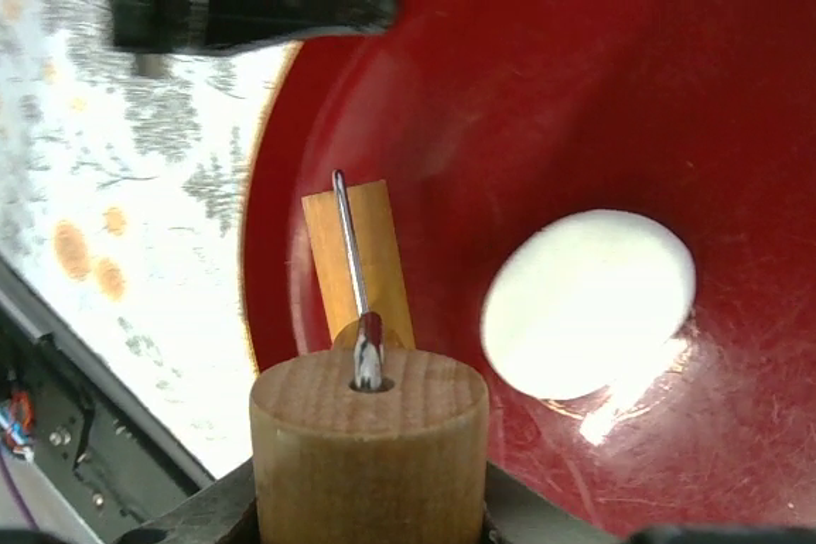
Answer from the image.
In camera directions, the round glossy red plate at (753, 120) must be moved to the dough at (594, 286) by 1.5 inches to the left, 1.9 inches down and 0.9 inches forward.
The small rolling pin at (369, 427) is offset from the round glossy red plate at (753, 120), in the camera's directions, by 4.5 inches to the left, 3.0 inches down and 4.2 inches back.
